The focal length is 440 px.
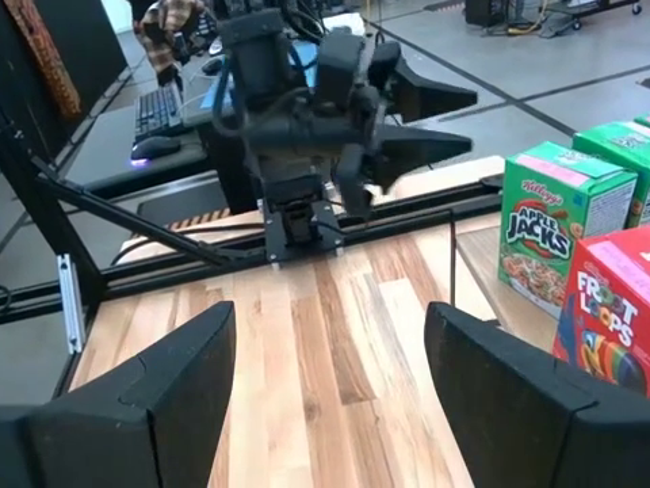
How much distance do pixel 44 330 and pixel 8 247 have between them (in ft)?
7.76

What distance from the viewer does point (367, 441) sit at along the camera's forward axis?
460mm

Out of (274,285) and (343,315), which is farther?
(274,285)

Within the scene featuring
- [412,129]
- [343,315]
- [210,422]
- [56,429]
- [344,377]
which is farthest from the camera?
[343,315]

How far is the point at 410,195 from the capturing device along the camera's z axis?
0.79 meters

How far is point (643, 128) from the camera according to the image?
33.7 cm

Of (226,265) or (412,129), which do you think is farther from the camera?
(226,265)

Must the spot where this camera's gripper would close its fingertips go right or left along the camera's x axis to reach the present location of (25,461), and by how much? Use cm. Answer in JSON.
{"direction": "left", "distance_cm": 2.8}

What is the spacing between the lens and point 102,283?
28.20 inches

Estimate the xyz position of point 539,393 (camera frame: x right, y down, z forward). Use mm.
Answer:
(31, 22, 65)

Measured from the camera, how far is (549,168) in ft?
1.05

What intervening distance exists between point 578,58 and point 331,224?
3798mm

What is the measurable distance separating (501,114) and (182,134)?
2.56 meters

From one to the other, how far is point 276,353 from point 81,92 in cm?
384.3

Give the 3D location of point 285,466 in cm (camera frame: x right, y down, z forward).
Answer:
(-4.2, 23.2, 45.0)

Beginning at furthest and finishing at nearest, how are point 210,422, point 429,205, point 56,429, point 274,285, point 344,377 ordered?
1. point 429,205
2. point 274,285
3. point 344,377
4. point 210,422
5. point 56,429

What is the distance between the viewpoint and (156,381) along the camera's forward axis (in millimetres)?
64

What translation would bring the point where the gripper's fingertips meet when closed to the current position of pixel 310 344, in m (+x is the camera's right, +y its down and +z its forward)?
(-0.022, 0.114, 0.470)

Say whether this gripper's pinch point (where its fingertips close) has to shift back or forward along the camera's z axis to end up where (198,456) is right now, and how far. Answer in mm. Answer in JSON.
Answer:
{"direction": "back", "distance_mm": 33}

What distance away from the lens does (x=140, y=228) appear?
673mm

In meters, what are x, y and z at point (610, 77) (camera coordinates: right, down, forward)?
(1.979, -1.156, 3.172)

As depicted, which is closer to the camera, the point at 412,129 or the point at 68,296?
the point at 412,129

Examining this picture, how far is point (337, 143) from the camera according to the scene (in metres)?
0.40

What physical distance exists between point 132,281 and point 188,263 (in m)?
0.10

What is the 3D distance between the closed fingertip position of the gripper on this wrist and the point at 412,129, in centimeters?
29.1

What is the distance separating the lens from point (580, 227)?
0.31 meters

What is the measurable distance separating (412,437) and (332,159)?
295 mm
